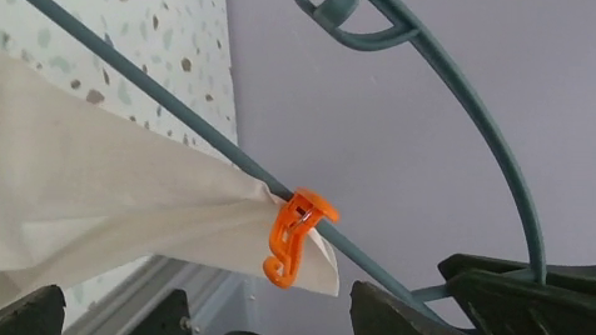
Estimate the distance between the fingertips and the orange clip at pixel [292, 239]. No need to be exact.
About 7 centimeters straight-line.

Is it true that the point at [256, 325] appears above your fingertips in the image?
No.

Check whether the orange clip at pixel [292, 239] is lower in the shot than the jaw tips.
No.

